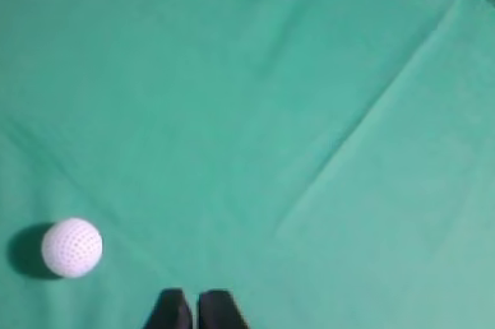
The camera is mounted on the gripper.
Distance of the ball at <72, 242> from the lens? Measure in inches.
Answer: The depth is 16.7in.
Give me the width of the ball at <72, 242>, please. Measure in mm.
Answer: Around 41mm, I'd say.
